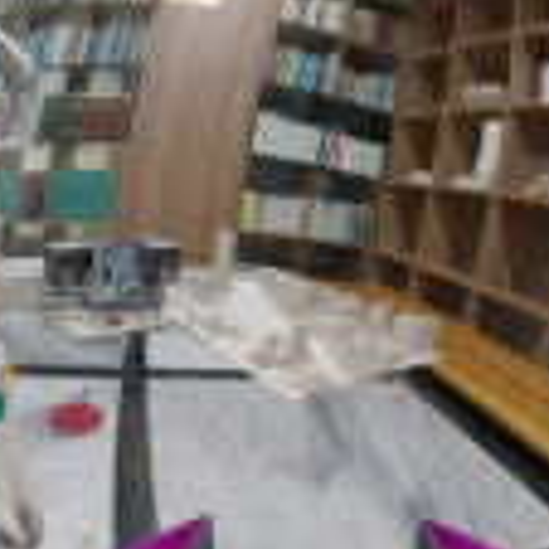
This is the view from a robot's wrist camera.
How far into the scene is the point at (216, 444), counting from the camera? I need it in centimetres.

56.0

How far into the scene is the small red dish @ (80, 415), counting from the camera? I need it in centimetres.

57.4

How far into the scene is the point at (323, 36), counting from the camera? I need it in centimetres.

255.3

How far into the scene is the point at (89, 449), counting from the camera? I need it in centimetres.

50.1

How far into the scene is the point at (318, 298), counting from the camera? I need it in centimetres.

129.1

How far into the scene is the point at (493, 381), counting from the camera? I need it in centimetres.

120.3

